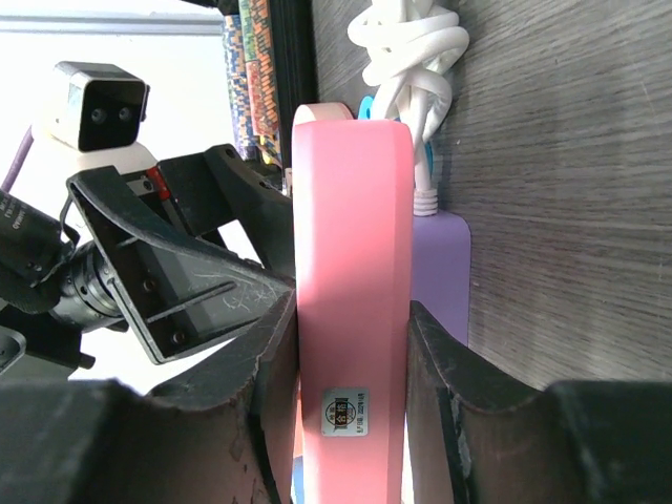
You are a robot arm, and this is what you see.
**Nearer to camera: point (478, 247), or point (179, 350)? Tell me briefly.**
Between point (478, 247) and point (179, 350), the one more in the foreground is point (478, 247).

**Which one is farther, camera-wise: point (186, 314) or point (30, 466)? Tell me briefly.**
Of point (186, 314) and point (30, 466), the camera is farther from point (186, 314).

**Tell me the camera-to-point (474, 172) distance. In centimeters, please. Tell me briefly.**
The estimated depth of point (474, 172) from the camera is 19.2 centimeters.

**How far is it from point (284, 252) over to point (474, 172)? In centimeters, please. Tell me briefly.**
The actual distance between point (284, 252) and point (474, 172) is close to 14.7 centimeters.

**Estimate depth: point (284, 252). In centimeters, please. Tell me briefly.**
Point (284, 252) sits 30.0 centimeters from the camera.

